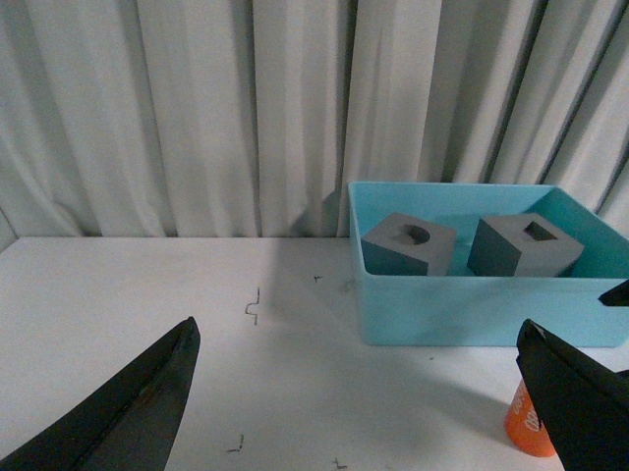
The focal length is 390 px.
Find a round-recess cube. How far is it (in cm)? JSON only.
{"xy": [408, 245], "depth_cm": 45.8}
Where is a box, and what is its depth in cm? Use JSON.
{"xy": [472, 304], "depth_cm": 39.8}
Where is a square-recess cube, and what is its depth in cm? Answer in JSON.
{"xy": [526, 245], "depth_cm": 46.5}
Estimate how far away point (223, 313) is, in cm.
48.5
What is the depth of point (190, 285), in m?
0.530
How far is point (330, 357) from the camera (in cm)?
42.7
